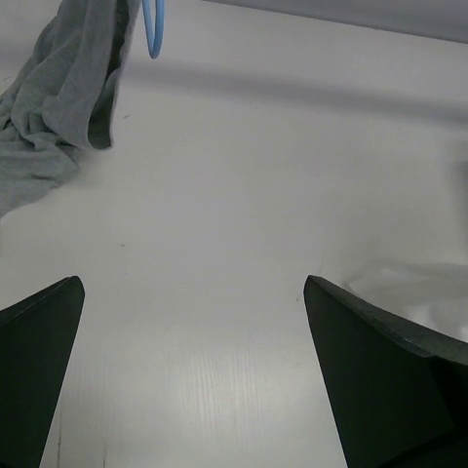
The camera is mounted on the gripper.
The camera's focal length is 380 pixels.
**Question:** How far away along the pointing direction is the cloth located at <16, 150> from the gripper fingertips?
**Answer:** 25.3 centimetres.

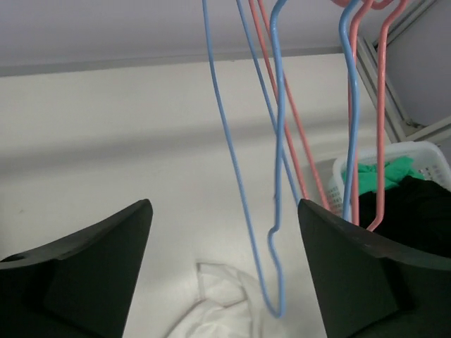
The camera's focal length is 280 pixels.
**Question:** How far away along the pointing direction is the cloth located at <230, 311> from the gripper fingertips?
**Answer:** 3.3 centimetres.

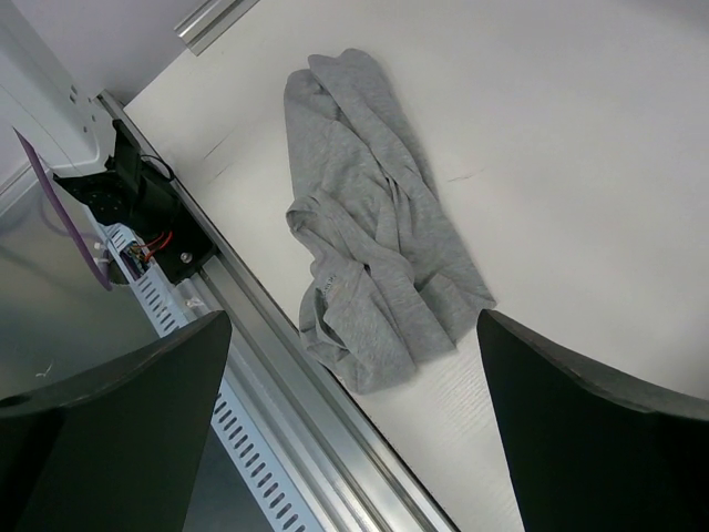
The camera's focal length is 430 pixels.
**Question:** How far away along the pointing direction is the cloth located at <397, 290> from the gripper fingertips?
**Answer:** 14.0 centimetres.

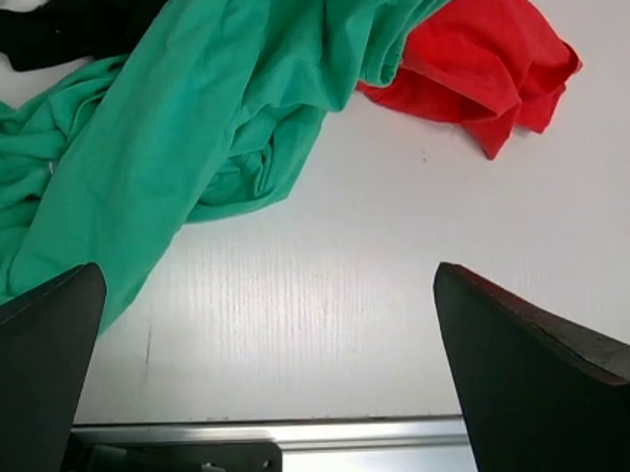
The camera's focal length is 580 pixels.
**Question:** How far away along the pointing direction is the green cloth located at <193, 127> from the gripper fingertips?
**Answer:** 18.1 centimetres.

